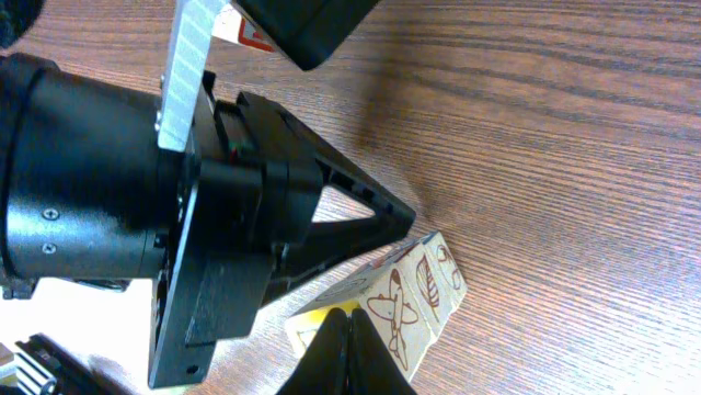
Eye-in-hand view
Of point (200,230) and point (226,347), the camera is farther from point (226,347).
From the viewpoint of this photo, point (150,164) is 89mm away.
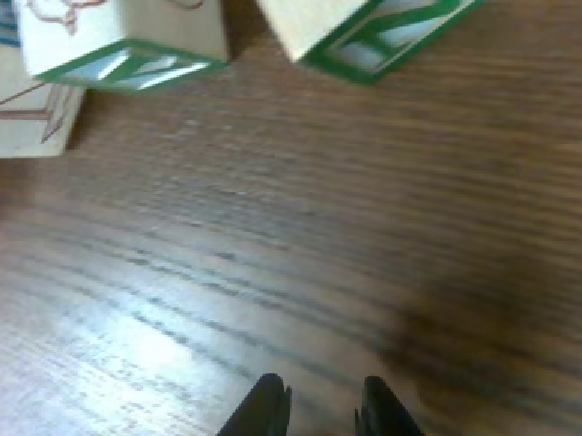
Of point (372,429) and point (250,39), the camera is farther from point (250,39).
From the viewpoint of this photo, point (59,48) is 98mm away.
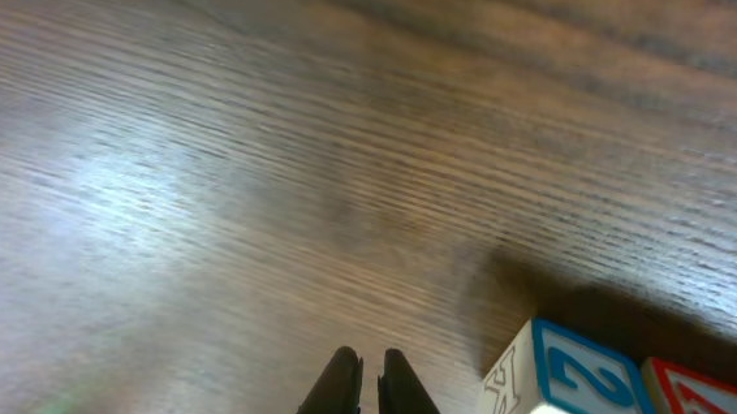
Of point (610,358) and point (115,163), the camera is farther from point (115,163).
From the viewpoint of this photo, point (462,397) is 128mm away.
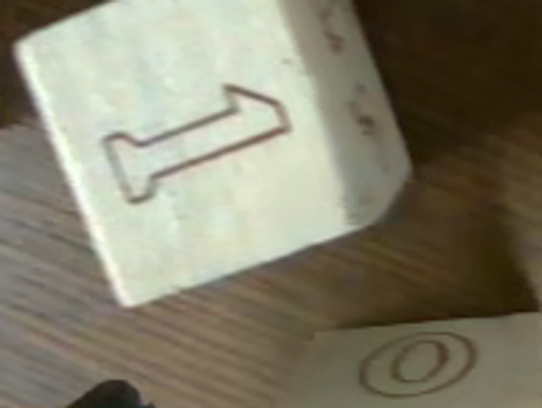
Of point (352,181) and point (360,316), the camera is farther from point (360,316).
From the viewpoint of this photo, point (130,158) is 98mm away.
